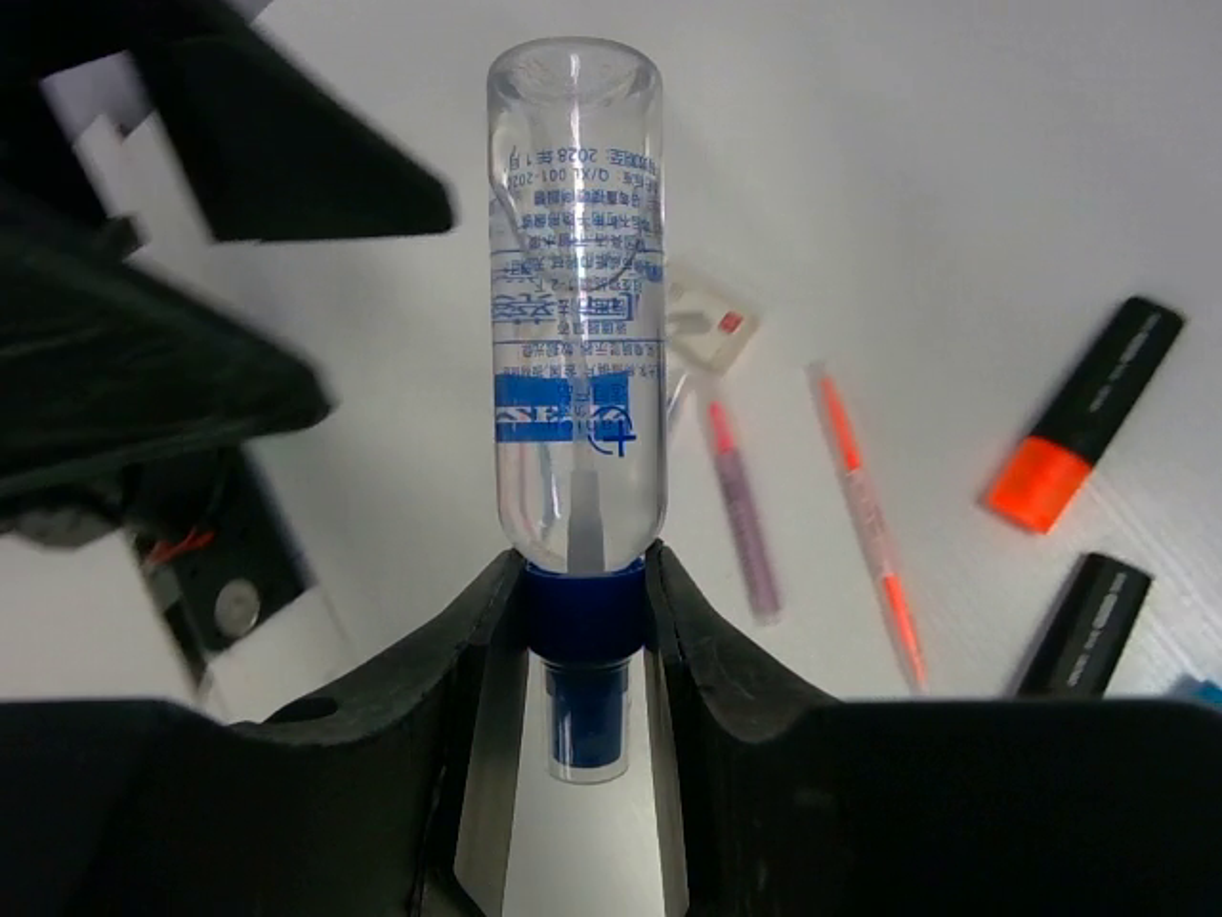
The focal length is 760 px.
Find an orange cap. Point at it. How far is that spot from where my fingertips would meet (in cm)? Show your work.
Where the fingertips would meet: pixel (588, 561), depth: about 14.9 cm
Orange cap: pixel (1041, 478), depth: about 30.0 cm
Forward = object depth - fingertip depth = 30.0 - 14.9 = 15.1 cm
Right of the fingertips: about 17.6 cm
Down from the fingertips: about -1.3 cm
Distance = sqrt(forward^2 + right^2 + down^2) = sqrt(15.1^2 + 17.6^2 + (-1.3)^2) = 23.2 cm
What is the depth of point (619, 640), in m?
0.134
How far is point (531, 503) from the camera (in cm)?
13.2
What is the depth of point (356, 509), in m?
0.418
